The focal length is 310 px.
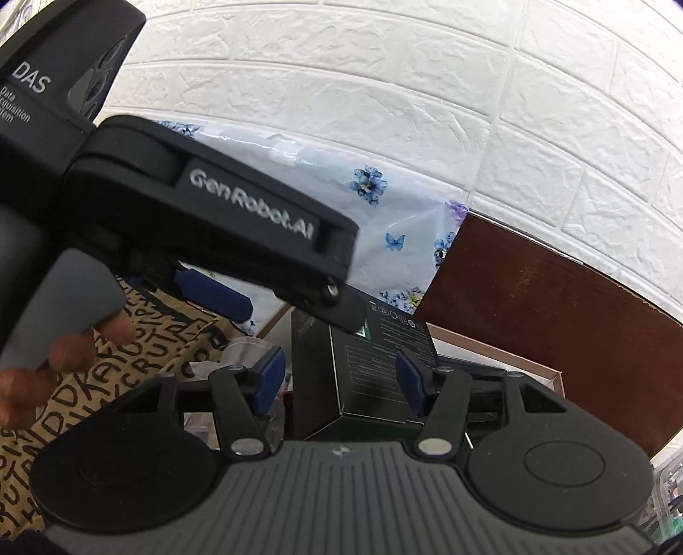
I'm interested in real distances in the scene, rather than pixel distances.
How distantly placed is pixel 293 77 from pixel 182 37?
0.824 ft

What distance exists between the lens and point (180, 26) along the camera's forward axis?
367 mm

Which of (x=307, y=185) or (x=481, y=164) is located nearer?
(x=481, y=164)

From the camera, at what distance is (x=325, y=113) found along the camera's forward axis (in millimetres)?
378

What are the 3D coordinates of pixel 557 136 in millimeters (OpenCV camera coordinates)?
(259, -170, 291)

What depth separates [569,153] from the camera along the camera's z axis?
0.293 meters

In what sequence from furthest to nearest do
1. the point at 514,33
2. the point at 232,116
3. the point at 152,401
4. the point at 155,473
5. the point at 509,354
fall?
the point at 232,116 > the point at 509,354 > the point at 514,33 > the point at 152,401 > the point at 155,473

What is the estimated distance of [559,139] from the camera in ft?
0.955

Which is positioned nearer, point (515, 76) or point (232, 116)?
point (515, 76)

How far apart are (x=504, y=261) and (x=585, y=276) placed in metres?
0.117

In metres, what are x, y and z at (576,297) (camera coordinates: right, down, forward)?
(0.301, 0.025, 0.329)

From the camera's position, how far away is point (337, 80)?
35.2 cm

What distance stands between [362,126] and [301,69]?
0.391ft

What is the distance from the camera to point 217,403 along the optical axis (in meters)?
0.073

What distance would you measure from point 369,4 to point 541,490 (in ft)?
1.501

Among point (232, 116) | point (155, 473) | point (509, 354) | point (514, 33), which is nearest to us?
point (155, 473)

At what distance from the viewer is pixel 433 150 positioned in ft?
1.169

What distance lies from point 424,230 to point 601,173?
0.254 meters

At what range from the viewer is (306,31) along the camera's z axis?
0.330 metres

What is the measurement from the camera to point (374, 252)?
406 mm

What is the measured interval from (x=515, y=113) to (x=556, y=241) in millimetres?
171

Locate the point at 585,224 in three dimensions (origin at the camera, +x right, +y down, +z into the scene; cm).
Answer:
(31.6, -6.9, 32.0)

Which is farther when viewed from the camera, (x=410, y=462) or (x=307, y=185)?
(x=307, y=185)
